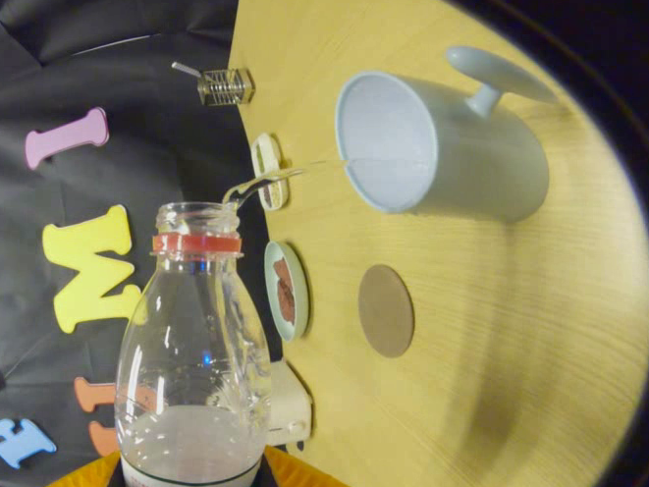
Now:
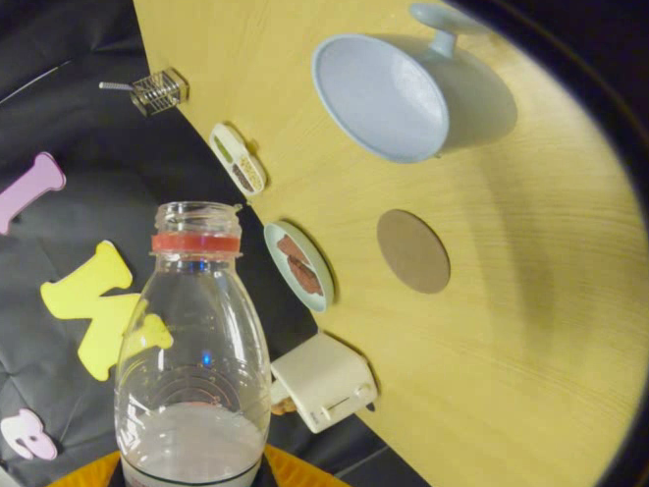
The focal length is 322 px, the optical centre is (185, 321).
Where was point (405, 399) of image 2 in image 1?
[332, 449]
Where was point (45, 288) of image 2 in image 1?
[49, 229]
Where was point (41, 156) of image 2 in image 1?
[95, 111]
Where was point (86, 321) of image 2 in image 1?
[73, 272]
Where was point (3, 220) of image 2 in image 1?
[37, 156]
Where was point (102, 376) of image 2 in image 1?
[68, 329]
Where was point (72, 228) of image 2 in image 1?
[95, 183]
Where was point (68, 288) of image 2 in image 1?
[69, 236]
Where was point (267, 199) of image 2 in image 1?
[280, 219]
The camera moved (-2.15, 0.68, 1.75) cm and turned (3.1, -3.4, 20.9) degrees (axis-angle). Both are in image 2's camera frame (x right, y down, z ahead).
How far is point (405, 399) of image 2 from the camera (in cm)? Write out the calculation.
Match in image 1: (332, 449)
Lens distortion: too large to triangulate
Estimated depth ≈ 40.0 cm
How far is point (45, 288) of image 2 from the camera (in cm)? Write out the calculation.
Match in image 1: (49, 229)
Lens distortion: too large to triangulate
Estimated depth ≈ 81.6 cm
